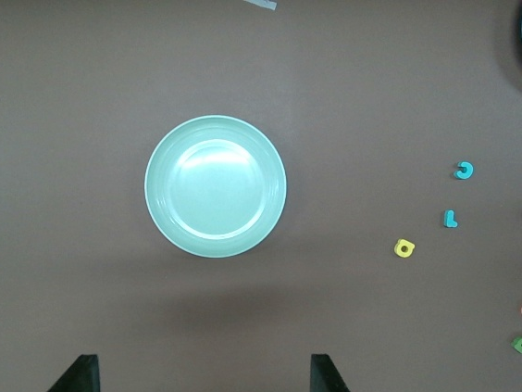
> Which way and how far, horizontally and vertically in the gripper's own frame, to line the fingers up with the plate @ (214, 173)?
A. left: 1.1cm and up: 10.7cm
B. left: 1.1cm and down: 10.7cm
A.
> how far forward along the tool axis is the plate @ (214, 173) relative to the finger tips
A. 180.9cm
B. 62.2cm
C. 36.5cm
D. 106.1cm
C.
